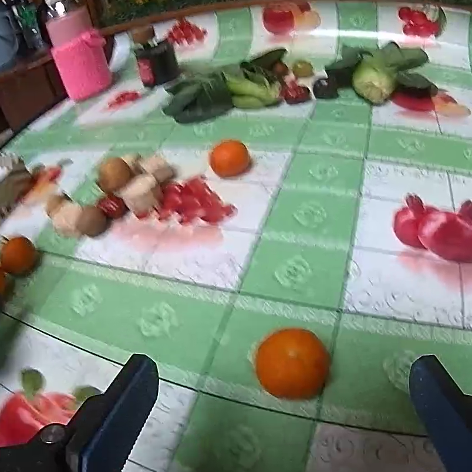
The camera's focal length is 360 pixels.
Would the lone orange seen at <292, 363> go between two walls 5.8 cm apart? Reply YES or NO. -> YES.
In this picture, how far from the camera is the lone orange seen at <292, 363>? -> ~14.6 cm.
